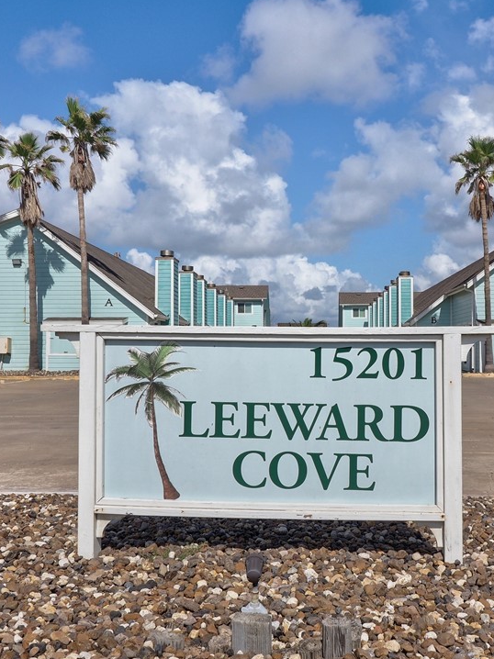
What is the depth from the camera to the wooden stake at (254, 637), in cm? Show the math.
Edges: (251, 613), (251, 656)
Actual size across the line of sight ≈ 19.5 cm
Apparent size = 656 - 613 = 43 px
Focal length ≈ 670 px
Depth = focal length · actual size / apparent size = 670 · 19.5 / 43 = 303.8 cm
